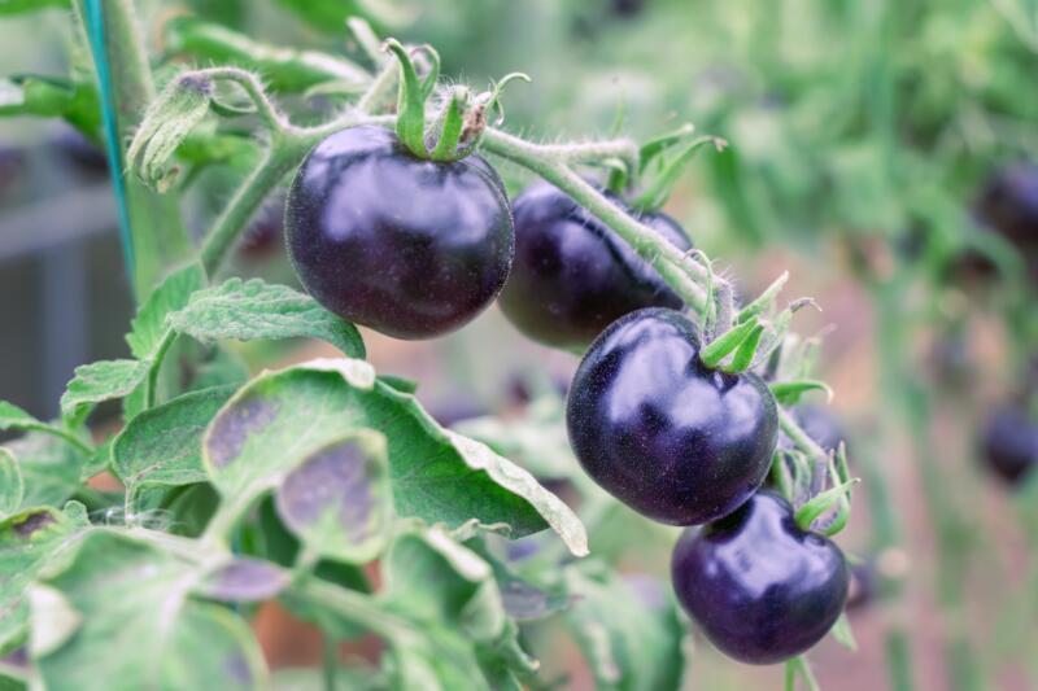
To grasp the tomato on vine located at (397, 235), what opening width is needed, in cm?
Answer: 5.1cm
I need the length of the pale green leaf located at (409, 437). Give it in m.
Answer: 0.077m
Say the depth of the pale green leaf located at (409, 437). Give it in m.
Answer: 0.372m
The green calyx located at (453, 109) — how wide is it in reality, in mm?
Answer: 29mm
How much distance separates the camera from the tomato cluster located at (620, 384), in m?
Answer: 0.389m
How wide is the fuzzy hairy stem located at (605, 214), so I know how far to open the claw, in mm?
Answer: 5mm
